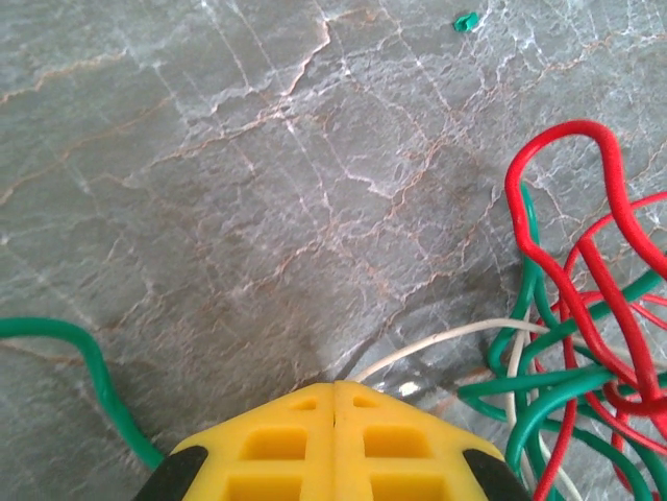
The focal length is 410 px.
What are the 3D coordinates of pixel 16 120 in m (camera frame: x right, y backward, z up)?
(-0.056, -0.073, 0.023)

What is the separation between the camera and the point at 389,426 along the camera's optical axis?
7.1 centimetres

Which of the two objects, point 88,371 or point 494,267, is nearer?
point 88,371

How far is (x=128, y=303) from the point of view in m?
0.081

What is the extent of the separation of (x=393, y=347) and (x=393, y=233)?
28 millimetres

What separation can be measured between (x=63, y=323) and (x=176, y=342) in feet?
0.069

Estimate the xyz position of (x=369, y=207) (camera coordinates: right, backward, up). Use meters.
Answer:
(0.010, -0.096, 0.010)

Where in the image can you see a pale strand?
[440,338]

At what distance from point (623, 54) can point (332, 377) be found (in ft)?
0.407

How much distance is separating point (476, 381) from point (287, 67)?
0.092 meters

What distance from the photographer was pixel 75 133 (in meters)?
0.076

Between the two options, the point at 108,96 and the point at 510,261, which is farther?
the point at 510,261

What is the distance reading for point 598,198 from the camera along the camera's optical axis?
12.0 centimetres

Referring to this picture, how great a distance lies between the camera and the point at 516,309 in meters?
0.110

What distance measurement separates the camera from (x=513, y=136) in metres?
0.108

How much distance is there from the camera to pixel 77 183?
76 millimetres

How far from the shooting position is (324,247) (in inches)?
3.68
